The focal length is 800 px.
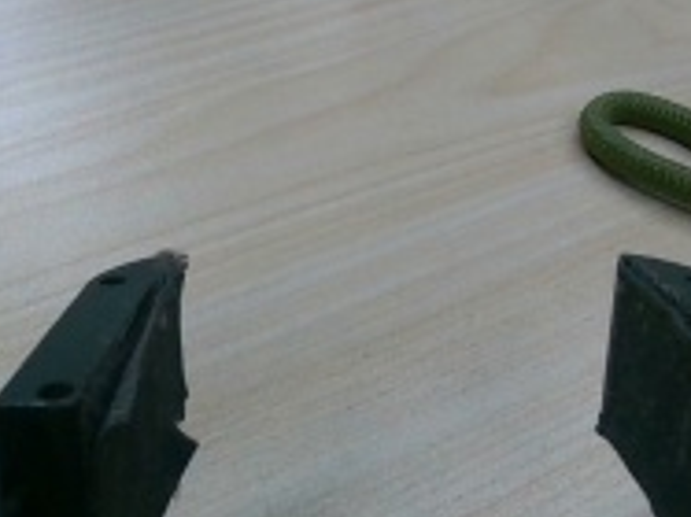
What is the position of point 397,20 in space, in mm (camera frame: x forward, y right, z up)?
(224, 14, 67)

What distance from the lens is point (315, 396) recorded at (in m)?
0.137

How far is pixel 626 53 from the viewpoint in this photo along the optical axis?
0.217 m

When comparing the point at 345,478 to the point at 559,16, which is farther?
the point at 559,16

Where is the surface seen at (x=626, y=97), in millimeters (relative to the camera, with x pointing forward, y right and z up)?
(192, 67, 38)

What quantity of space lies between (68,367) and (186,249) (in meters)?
0.090

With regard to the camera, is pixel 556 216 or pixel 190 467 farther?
pixel 556 216

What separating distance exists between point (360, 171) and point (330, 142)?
0.012 m

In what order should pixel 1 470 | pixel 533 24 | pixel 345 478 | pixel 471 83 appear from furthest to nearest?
pixel 533 24 → pixel 471 83 → pixel 345 478 → pixel 1 470

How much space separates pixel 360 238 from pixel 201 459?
0.058 m

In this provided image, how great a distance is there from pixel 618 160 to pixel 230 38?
0.105 metres

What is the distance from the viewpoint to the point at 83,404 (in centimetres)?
6.7

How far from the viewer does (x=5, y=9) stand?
8.68 inches

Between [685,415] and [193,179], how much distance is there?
0.119 meters

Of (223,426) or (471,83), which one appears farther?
(471,83)

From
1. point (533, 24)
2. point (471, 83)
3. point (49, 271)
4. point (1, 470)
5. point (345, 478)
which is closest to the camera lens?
point (1, 470)

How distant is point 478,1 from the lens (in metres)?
0.233

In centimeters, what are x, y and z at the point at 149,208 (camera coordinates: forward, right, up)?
(16.7, -4.1, 1.1)

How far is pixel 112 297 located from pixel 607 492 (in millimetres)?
85

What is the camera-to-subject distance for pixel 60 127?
185 mm

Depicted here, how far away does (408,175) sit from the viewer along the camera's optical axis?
17.9cm

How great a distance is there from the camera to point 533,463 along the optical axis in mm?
130

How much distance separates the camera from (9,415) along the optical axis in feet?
0.216
